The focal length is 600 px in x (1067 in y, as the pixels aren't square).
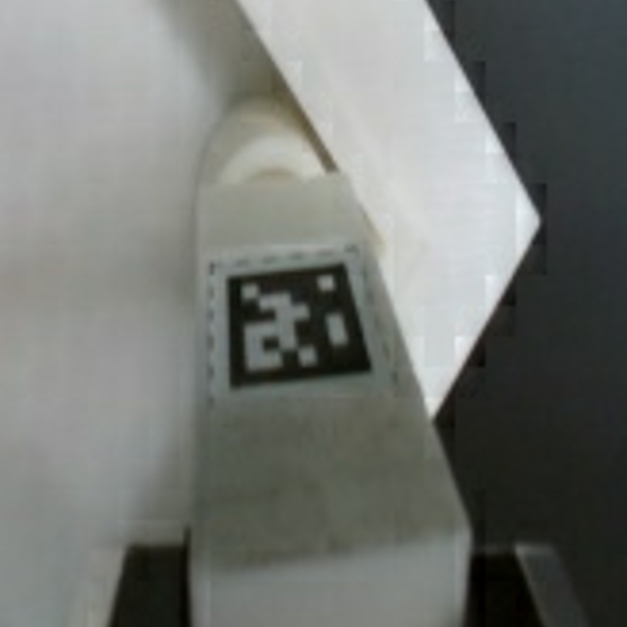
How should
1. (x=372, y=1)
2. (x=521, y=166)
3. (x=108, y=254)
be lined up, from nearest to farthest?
1. (x=372, y=1)
2. (x=108, y=254)
3. (x=521, y=166)

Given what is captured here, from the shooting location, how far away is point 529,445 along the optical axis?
0.633ft

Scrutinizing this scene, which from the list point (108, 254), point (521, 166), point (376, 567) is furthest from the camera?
point (521, 166)

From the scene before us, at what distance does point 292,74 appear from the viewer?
0.125 m

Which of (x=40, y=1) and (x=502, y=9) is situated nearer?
(x=40, y=1)

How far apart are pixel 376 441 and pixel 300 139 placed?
0.068 m

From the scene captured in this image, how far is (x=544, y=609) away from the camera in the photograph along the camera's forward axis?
0.077 m

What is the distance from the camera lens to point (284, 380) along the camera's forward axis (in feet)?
0.263

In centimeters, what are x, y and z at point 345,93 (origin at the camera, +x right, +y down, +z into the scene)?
(0.7, -2.6, 12.8)

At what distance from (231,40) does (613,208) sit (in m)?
0.114

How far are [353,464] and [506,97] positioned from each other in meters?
0.114

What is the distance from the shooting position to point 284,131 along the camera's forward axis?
0.439 feet

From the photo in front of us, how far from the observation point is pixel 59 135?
14.2cm

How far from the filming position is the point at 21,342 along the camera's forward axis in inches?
5.97

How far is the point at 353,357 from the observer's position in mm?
83

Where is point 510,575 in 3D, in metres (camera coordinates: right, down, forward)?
(0.025, 0.019, 0.081)

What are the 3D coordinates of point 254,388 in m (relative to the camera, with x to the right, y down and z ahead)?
(-0.008, 0.006, 0.079)

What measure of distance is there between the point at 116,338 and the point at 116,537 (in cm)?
3.4

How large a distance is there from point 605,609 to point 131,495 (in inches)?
6.24

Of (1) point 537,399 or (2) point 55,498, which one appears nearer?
(2) point 55,498

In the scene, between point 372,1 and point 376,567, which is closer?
point 376,567

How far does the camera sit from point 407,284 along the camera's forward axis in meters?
0.140

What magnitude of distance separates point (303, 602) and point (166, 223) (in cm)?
9.9
